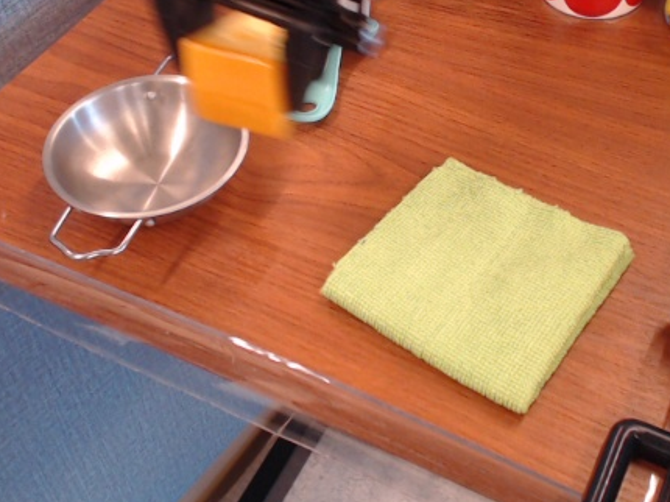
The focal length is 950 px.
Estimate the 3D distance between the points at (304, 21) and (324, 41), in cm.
1.1
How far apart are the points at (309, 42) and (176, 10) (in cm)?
5.7
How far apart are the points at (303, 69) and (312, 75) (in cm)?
0.4
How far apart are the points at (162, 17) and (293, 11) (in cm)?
5.5
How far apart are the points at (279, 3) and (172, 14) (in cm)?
4.5
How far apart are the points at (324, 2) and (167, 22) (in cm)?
6.8
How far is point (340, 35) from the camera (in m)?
0.35
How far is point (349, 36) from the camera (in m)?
0.35
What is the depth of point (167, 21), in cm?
36.7
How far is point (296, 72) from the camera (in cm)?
35.8
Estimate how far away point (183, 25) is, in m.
0.37
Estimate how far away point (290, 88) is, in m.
0.37
